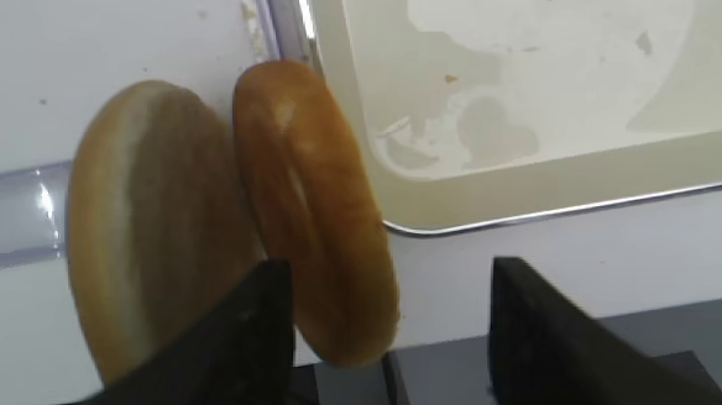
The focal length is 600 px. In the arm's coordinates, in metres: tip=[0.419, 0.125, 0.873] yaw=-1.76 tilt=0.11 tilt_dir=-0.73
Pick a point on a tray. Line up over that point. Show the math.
Tray: at (535, 198)
Going straight down, the gripper lands at: (388, 267)
Gap right in the picture ≈ 0.053 m
Gap up in the picture ≈ -0.007 m, after correcting for the viewing angle (in raw pixels, the point is above the landing spot)
Picture right, in the arm's axes = (cos(yaw), sin(yaw)) = (cos(-1.76), sin(-1.76)) = (-0.188, -0.982)
Picture up, in the arm's axes = (-sin(yaw), cos(yaw)) = (0.982, -0.188)
Move = gap right * picture right + gap up * picture up = 0.053 * (-0.188, -0.982) + (-0.007) * (0.982, -0.188) = (-0.017, -0.051) m
Target = tip + move = (0.419, 0.125) + (-0.017, -0.051) = (0.402, 0.074) m
Length of the move = sqrt((-0.017)^2 + (-0.051)^2) = 0.054 m
Lined up to begin with (within 0.02 m)? 0.054 >= 0.02, so no
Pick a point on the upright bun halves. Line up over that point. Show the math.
Upright bun halves: at (315, 210)
Going straight down, the gripper lands at: (388, 267)
Gap right in the picture ≈ -0.017 m
Gap up in the picture ≈ 0.012 m
Picture right, in the arm's axes = (cos(yaw), sin(yaw)) = (cos(-1.76), sin(-1.76)) = (-0.188, -0.982)
Picture up, in the arm's axes = (-sin(yaw), cos(yaw)) = (0.982, -0.188)
Move = gap right * picture right + gap up * picture up = -0.017 * (-0.188, -0.982) + 0.012 * (0.982, -0.188) = (0.015, 0.014) m
Target = tip + move = (0.419, 0.125) + (0.015, 0.014) = (0.434, 0.139) m
Length of the move = sqrt(0.015^2 + 0.014^2) = 0.021 m
Lined up to begin with (within 0.02 m)? 0.021 >= 0.02, so no
